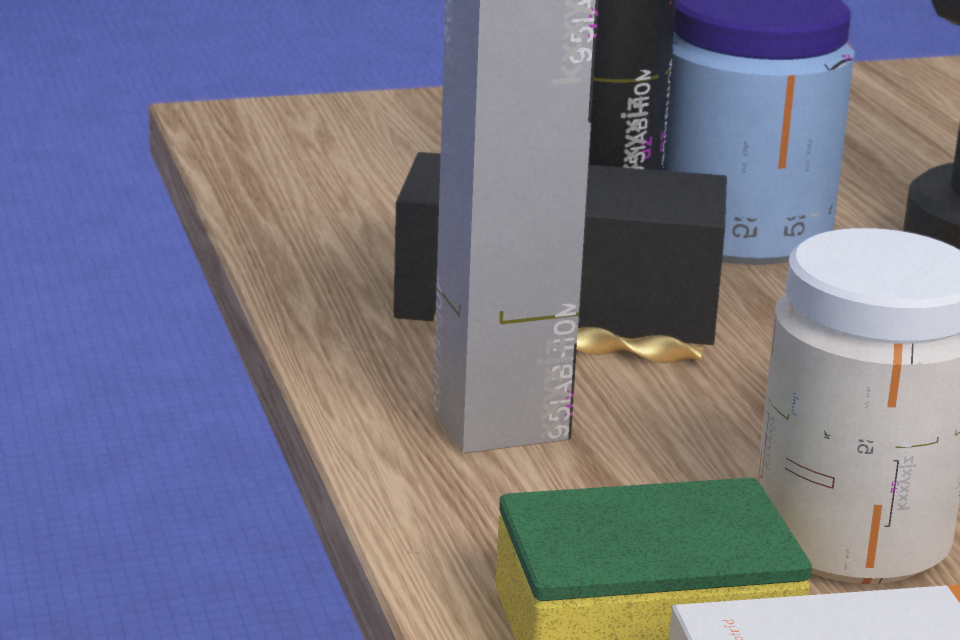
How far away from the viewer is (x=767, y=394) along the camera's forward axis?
2.200ft

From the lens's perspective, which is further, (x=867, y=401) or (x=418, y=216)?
(x=418, y=216)

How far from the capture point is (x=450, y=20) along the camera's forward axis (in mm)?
699

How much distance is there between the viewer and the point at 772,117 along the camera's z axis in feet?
2.869

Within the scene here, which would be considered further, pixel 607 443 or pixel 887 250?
pixel 607 443

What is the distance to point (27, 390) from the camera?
2.277 metres

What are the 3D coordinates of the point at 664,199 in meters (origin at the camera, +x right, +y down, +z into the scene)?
(0.076, -0.049, 0.832)

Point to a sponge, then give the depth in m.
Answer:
[639,556], 0.611 m

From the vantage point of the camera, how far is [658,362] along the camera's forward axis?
815 mm

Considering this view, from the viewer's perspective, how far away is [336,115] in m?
1.074

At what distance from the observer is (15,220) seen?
272.9cm

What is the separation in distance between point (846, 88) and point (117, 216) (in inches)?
77.71

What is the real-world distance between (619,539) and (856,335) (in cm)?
9.8

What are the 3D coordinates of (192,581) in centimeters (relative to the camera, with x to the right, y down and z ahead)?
(-27.3, 24.9, 192.9)

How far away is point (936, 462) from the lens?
25.49 inches

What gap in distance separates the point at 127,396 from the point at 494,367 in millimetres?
1598

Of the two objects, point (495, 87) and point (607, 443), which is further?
point (607, 443)

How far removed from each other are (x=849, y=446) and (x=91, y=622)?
132.8 centimetres
